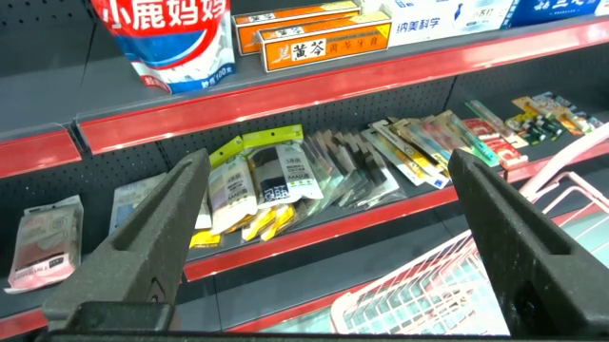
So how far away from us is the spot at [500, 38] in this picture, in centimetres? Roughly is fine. I'd say 48 centimetres.
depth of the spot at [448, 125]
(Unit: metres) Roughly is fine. Looks like 0.91 metres.
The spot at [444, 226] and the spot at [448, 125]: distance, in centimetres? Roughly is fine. Roughly 39 centimetres in a straight line.
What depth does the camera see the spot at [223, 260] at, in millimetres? It's 686 millimetres away.
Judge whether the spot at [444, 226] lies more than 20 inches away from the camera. yes
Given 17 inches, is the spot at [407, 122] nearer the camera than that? no
